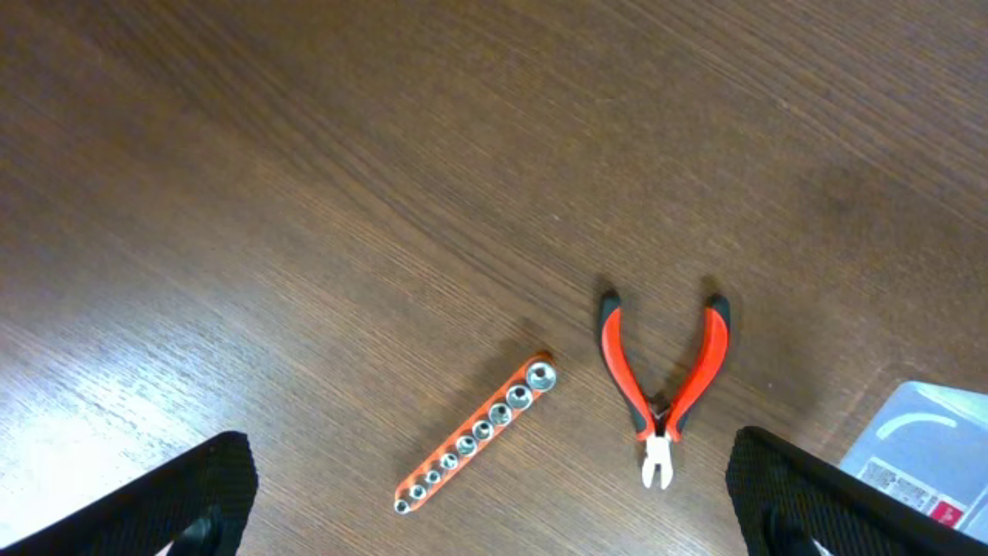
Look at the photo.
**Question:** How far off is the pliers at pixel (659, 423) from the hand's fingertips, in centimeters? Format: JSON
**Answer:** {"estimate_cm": 20.8}

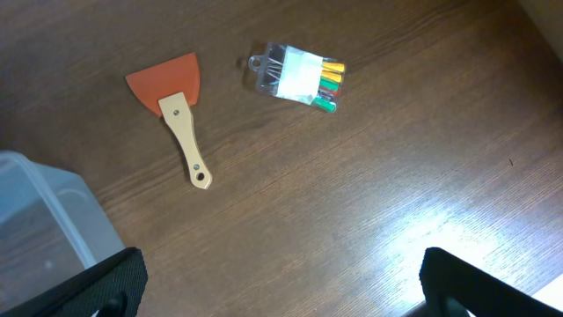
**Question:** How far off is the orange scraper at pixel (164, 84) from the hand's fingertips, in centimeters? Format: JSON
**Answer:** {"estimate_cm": 35.5}

